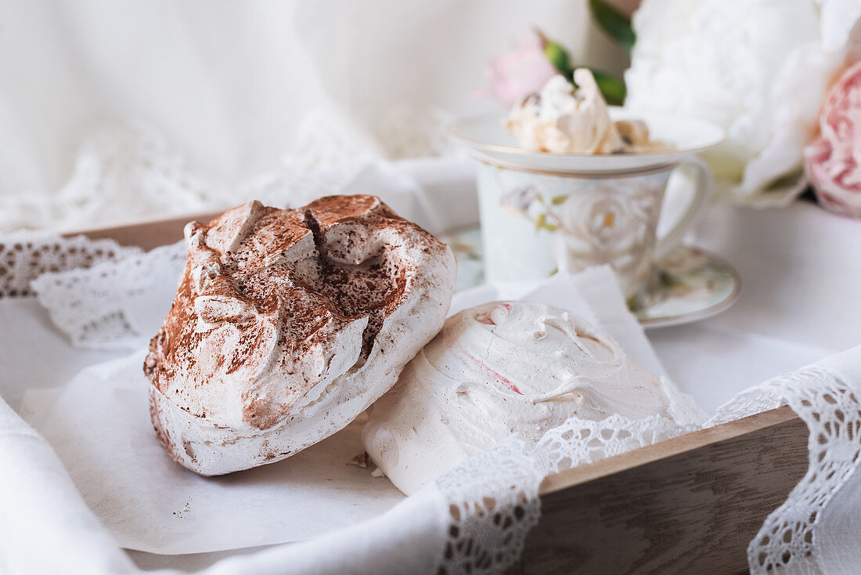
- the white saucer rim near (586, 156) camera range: 451 mm.
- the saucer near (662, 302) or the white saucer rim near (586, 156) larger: The saucer.
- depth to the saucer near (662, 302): 513 mm.
